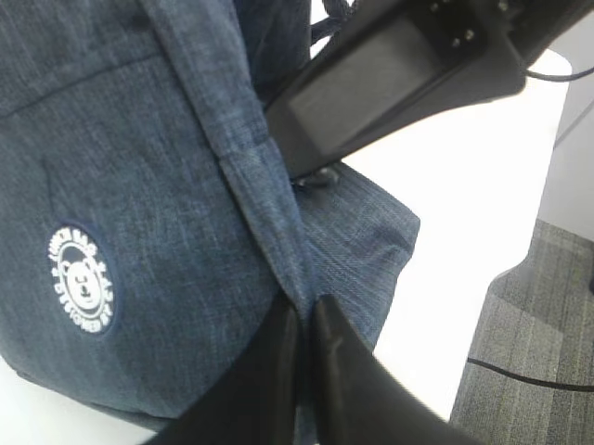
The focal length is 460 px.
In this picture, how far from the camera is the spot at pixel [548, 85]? Around 58.0 cm.
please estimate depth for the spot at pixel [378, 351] Around 32.0 cm.
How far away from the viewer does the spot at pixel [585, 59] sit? Around 91.9 cm.
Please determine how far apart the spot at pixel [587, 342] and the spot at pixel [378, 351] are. Around 119.7 cm.
